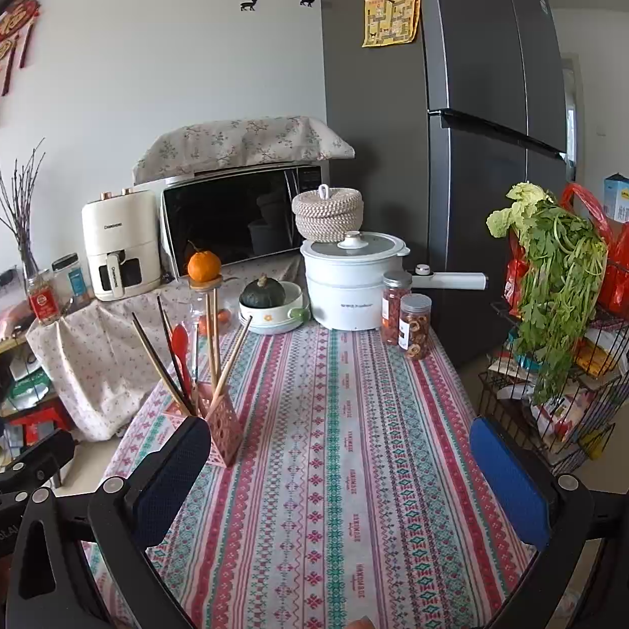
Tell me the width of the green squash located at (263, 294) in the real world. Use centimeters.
9.9 cm
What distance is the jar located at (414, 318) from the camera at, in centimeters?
56.3 cm
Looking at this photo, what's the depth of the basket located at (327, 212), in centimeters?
64.3 cm
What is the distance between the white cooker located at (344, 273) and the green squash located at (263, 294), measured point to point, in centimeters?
19.6 cm
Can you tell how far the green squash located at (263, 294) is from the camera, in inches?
26.8 in
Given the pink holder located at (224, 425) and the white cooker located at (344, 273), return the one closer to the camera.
the pink holder
